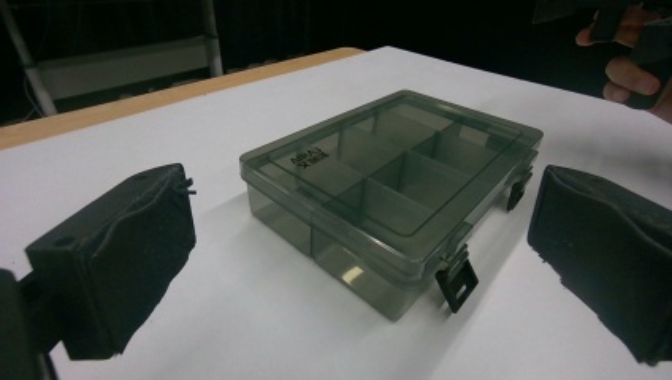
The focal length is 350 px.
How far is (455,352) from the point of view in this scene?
0.568 ft

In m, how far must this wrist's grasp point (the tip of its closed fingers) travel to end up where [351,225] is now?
0.065

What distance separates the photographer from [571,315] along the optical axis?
195 mm

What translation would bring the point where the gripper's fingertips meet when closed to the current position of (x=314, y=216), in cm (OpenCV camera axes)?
(-2.2, 1.2, 7.6)

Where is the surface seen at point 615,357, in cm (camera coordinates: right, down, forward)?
(14.5, 8.7, 17.7)

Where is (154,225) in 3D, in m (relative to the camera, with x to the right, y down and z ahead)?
(-0.038, 0.007, 0.071)

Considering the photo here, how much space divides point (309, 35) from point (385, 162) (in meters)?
1.830

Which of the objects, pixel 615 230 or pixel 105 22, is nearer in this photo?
pixel 615 230

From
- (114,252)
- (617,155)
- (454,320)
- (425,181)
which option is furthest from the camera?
(617,155)

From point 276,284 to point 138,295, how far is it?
13.8 centimetres

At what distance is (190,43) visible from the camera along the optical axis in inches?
68.60

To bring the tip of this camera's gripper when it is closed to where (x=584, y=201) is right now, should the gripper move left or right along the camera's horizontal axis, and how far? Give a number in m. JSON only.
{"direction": "right", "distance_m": 0.041}

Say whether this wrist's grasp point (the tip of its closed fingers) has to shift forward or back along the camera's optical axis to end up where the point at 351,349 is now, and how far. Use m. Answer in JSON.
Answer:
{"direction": "forward", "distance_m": 0.060}

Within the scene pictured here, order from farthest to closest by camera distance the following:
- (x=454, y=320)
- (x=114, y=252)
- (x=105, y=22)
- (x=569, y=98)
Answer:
(x=105, y=22) > (x=569, y=98) > (x=454, y=320) > (x=114, y=252)

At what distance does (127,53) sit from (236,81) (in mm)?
1381

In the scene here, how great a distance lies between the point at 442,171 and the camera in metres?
0.235

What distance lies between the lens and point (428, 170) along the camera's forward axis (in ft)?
0.794

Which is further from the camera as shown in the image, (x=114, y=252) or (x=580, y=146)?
(x=580, y=146)

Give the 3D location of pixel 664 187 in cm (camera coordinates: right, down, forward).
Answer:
(30.6, -0.2, 31.9)

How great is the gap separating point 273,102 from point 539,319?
34.6 cm

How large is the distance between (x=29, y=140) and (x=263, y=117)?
0.757 feet

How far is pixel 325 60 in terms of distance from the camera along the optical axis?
0.636 meters

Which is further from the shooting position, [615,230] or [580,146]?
[580,146]

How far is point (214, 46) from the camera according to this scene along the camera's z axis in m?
1.796

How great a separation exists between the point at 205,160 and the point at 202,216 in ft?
0.248

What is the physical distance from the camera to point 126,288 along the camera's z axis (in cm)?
6.3

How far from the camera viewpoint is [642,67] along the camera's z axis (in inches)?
10.97
